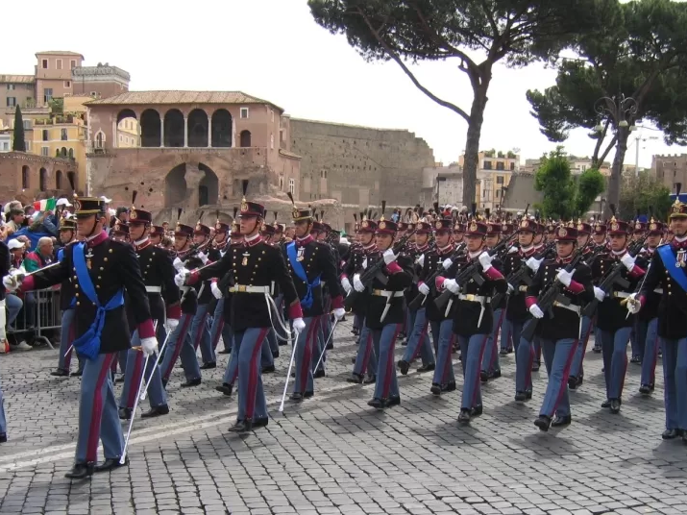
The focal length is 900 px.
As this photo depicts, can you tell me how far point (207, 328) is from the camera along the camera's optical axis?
11.7 meters

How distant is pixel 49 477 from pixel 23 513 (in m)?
0.85

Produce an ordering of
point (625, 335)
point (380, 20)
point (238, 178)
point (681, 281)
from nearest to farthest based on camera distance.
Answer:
1. point (681, 281)
2. point (625, 335)
3. point (380, 20)
4. point (238, 178)

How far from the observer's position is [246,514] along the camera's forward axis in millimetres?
5561

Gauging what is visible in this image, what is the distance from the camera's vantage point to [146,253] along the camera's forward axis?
9.52m

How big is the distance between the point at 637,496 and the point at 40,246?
9371 millimetres

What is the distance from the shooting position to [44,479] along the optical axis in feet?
20.6

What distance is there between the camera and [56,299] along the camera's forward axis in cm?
1396

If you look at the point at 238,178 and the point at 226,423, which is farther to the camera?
the point at 238,178

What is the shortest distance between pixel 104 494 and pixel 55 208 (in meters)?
10.2

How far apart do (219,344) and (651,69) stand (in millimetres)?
24911

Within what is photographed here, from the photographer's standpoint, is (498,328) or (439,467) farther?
(498,328)

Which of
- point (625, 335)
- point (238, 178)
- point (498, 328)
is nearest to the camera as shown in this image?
point (625, 335)

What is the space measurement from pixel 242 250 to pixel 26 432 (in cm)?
246

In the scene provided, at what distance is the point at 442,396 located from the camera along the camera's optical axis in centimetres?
975

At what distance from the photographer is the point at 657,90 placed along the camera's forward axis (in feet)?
113

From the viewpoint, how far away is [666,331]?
7.83 meters

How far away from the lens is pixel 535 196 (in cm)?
6323

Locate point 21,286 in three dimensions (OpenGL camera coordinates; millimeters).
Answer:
(-2439, -222, -6841)

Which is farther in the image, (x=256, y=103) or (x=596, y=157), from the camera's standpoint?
(x=256, y=103)

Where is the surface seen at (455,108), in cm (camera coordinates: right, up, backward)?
(341, 453, -2732)

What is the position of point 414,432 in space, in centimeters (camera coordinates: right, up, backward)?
(63, -156, -800)

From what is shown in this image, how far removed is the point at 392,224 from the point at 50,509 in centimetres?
539
